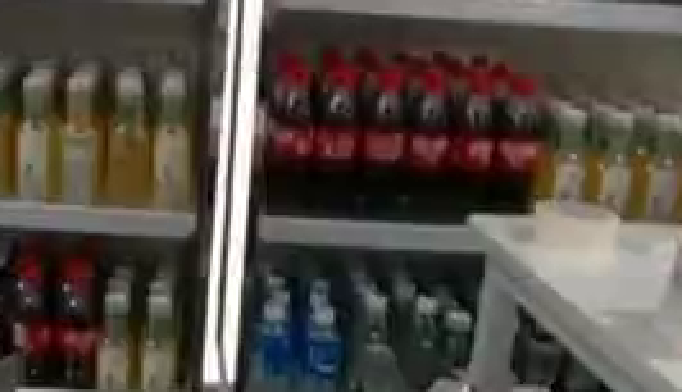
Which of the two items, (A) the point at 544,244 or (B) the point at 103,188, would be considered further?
(B) the point at 103,188

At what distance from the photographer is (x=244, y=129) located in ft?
3.794

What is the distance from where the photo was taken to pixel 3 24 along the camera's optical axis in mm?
1524

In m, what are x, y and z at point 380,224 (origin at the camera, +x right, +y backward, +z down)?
(0.054, -1.334, 0.043)

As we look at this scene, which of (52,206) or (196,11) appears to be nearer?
(52,206)

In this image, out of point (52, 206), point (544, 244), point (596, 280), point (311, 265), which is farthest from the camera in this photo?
point (311, 265)

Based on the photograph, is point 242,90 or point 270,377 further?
point 270,377

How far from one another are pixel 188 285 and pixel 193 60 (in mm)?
461

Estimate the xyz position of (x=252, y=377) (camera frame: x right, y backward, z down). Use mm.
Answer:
(-144, -1354, 290)

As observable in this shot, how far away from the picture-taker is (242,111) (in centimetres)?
114.7

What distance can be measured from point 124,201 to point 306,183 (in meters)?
0.289

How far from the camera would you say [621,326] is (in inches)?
33.96

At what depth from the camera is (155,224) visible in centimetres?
128.0

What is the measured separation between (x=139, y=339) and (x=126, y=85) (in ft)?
1.355

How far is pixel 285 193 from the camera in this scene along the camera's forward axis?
53.46 inches

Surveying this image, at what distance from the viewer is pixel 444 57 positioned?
1635mm

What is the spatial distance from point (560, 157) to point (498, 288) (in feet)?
0.988

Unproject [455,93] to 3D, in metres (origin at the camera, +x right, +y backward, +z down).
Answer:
(0.170, -1.381, -0.160)

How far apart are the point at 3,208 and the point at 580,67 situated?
3.705 ft

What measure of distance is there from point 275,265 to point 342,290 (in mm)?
149

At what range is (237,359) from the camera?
128.3 cm

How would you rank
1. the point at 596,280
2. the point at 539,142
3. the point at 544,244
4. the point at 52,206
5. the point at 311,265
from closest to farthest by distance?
the point at 596,280 → the point at 544,244 → the point at 52,206 → the point at 539,142 → the point at 311,265

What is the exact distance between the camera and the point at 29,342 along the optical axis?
1.294 metres
